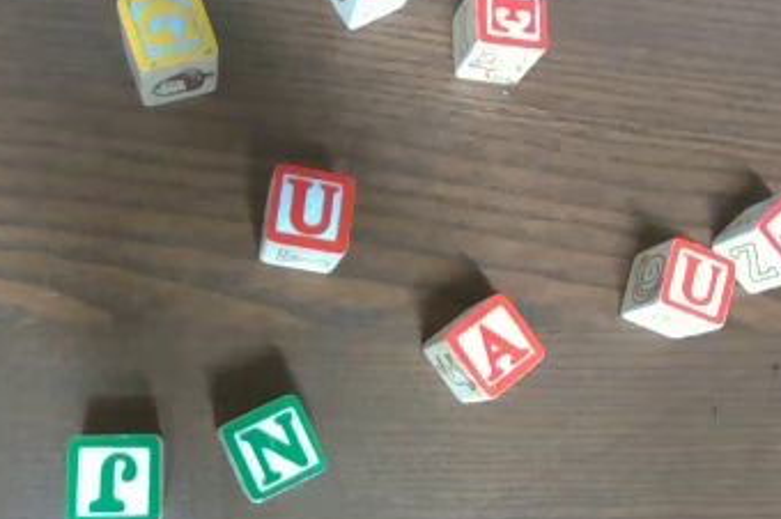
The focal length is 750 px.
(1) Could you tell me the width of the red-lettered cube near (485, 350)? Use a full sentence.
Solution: Edge to edge, the red-lettered cube near (485, 350) spans 3.7 cm.
